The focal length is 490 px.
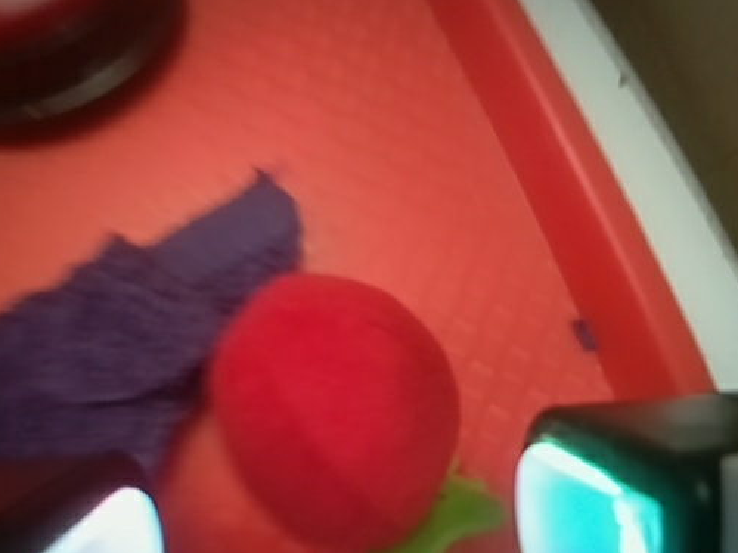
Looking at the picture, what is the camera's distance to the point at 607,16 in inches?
6.67

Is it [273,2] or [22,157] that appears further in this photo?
[273,2]

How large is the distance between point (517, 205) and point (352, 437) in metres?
0.093

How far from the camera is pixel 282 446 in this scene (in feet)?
0.248

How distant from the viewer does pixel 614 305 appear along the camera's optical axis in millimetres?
126

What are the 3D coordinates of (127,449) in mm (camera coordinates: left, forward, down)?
(50, 95, 35)

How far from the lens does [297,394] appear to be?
0.076 metres

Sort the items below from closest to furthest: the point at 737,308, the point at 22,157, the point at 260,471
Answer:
1. the point at 260,471
2. the point at 22,157
3. the point at 737,308

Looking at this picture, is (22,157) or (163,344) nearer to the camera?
(163,344)

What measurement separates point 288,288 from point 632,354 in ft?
0.301

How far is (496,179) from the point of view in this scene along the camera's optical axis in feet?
0.469

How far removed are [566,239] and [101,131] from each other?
0.128 meters

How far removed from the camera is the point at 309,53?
0.144 m

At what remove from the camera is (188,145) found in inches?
5.10

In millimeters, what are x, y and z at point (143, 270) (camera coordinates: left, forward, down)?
(45, 95, -1)

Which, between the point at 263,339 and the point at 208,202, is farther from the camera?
the point at 208,202

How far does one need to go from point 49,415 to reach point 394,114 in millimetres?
116

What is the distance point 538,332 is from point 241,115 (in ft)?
0.329

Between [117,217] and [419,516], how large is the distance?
100mm

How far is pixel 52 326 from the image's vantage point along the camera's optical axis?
94 mm

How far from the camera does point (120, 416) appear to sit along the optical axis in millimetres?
94

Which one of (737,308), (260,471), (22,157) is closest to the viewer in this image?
(260,471)

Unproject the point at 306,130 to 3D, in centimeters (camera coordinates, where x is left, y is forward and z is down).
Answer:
(1.7, 13.7, -4.1)
